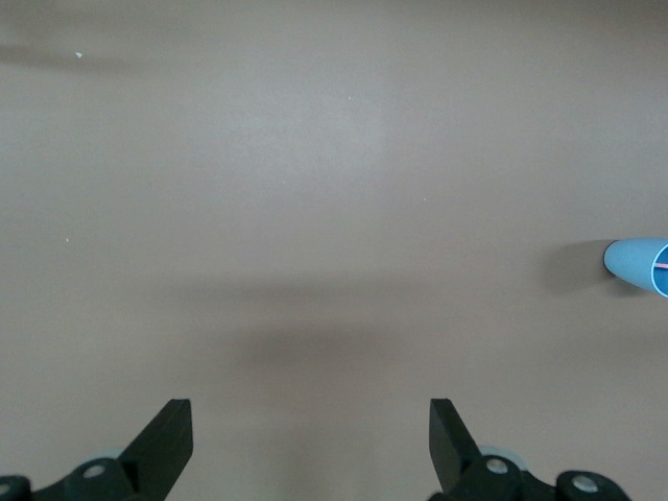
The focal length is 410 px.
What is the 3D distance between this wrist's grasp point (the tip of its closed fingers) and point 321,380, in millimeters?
475

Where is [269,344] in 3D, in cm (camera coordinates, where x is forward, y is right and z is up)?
(60.5, -10.1, -13.5)

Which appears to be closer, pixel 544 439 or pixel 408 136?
pixel 408 136

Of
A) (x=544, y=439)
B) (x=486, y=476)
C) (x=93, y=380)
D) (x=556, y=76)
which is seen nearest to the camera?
(x=486, y=476)

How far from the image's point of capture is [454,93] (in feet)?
1.813

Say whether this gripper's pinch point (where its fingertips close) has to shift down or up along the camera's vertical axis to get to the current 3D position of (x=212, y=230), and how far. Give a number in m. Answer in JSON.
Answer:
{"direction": "up", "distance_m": 0.097}

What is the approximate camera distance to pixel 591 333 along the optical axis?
2.085ft

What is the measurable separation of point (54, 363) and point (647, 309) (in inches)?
35.86

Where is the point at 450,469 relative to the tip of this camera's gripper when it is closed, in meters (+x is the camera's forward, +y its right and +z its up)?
(-0.041, 0.045, -0.003)

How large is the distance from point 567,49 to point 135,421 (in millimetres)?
827

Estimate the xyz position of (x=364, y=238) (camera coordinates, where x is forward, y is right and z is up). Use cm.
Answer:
(58.3, 4.0, 2.4)

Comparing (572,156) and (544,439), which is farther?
(544,439)

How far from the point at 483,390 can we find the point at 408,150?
1.291 ft

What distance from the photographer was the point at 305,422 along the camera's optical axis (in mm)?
633

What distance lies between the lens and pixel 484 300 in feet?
2.010

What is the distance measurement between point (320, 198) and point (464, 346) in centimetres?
31.6

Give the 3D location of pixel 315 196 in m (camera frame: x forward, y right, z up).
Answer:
(0.567, -0.030, 0.082)

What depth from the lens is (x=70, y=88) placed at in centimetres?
52.1

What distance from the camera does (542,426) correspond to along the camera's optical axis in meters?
0.661

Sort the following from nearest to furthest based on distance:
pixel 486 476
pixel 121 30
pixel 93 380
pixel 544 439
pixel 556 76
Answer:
pixel 486 476, pixel 121 30, pixel 556 76, pixel 93 380, pixel 544 439

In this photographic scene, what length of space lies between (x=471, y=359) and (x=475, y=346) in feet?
0.075

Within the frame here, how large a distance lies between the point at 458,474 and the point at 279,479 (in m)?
0.628

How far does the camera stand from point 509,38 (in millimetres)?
544

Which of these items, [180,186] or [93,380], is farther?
[93,380]

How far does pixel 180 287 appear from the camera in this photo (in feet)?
1.901

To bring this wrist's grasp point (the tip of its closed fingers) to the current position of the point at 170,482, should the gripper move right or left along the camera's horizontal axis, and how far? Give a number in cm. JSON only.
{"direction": "left", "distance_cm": 4.4}

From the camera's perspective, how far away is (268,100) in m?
0.539
